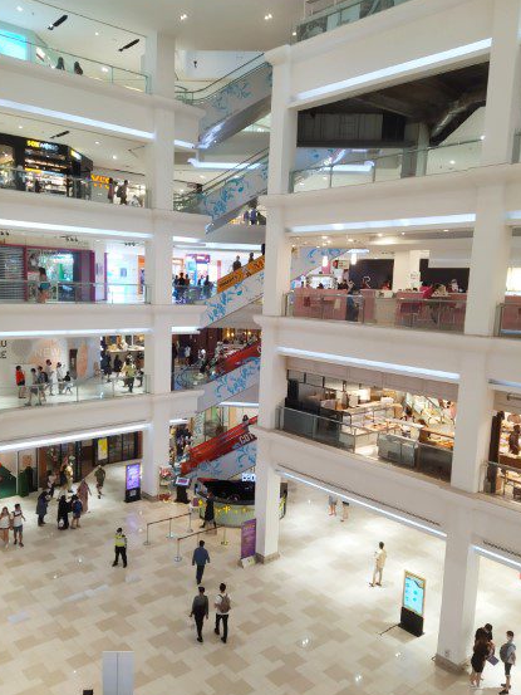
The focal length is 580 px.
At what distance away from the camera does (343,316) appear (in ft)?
40.4

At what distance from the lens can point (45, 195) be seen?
1497 centimetres

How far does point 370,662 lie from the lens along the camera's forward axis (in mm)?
10408

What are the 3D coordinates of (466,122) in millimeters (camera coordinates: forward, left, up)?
(13649, -4749, 5180)

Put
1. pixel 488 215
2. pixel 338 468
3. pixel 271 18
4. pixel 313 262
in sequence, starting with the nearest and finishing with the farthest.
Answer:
1. pixel 488 215
2. pixel 338 468
3. pixel 271 18
4. pixel 313 262

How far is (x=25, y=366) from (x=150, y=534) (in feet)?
22.2

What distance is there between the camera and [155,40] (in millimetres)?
17059

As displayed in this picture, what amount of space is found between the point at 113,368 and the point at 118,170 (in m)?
9.23

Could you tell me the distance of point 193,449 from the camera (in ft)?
63.4

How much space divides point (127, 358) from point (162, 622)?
1374 cm

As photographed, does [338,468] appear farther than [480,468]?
Yes

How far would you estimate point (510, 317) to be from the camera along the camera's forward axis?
9.49m

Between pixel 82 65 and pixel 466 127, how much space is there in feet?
40.1

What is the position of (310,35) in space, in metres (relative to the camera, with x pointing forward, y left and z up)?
(12.56, -1.06, 6.62)

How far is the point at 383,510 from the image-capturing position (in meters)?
11.4

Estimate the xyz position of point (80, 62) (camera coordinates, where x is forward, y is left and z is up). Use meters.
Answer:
(18.68, 5.76, 9.13)

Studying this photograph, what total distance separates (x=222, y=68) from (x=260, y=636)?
2009 cm

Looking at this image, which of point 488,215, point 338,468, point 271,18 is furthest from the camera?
point 271,18

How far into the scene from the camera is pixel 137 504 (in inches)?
698

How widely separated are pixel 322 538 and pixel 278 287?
7060 mm

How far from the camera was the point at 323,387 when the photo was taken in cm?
1666

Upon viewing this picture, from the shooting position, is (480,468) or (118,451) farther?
(118,451)

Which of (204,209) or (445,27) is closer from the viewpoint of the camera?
(445,27)
